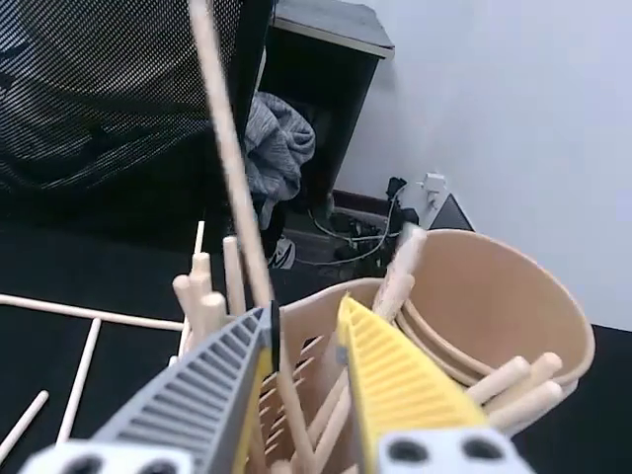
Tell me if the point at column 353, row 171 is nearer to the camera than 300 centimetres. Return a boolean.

True

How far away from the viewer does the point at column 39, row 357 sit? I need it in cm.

The camera is 29.7 centimetres from the point at column 39, row 357.

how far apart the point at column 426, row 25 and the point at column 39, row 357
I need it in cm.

Looks like 129.5 centimetres.

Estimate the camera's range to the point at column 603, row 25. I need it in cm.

88.4 centimetres, roughly.

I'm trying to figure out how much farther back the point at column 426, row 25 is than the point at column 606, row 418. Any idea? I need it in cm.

89.3 centimetres, approximately.

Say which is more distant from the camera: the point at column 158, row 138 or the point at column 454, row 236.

The point at column 158, row 138 is farther.

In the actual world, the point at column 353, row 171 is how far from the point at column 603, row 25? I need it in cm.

Roughly 81.3 centimetres in a straight line.

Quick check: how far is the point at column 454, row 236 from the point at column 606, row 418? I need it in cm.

approx 31.5 centimetres

